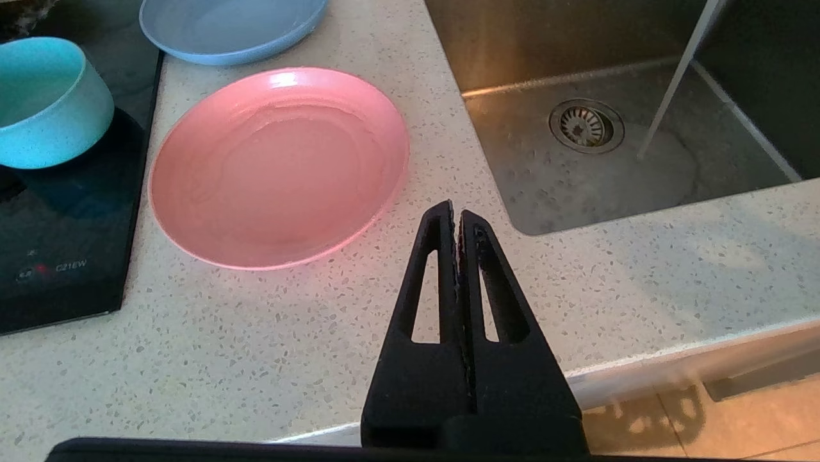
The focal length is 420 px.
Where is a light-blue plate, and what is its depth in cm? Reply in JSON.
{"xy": [231, 28], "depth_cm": 44.2}
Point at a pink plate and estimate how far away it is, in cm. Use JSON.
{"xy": [278, 163], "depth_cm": 35.0}
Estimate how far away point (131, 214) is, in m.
0.33
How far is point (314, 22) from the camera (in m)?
0.41
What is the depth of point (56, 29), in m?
0.45
